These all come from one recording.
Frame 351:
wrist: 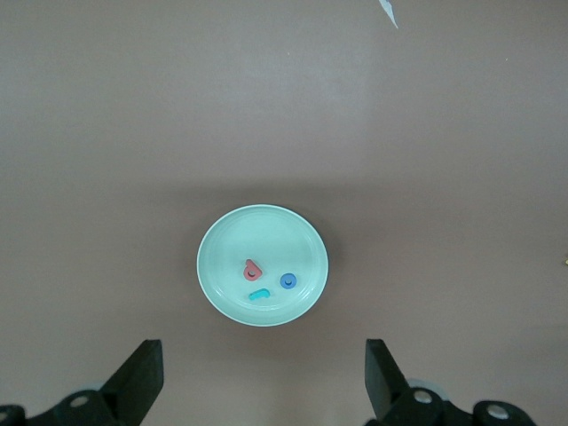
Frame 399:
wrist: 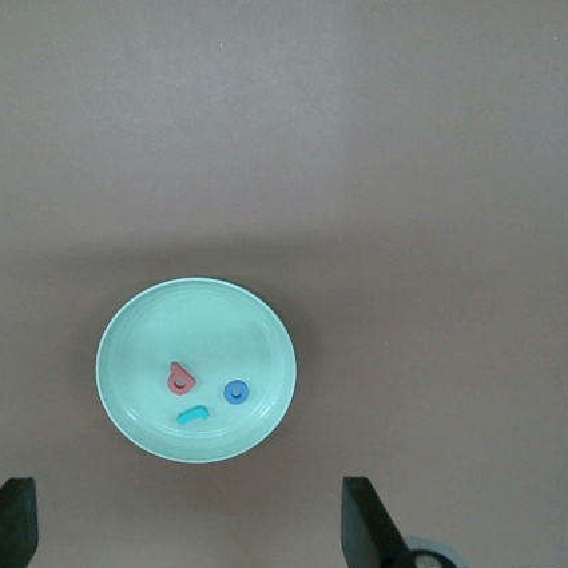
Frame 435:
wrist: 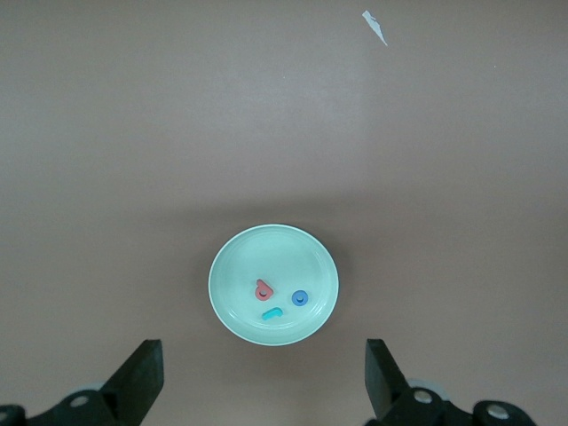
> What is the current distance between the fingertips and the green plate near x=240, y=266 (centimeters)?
38.0
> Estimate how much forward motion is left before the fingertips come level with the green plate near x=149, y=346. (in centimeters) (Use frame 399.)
36.3
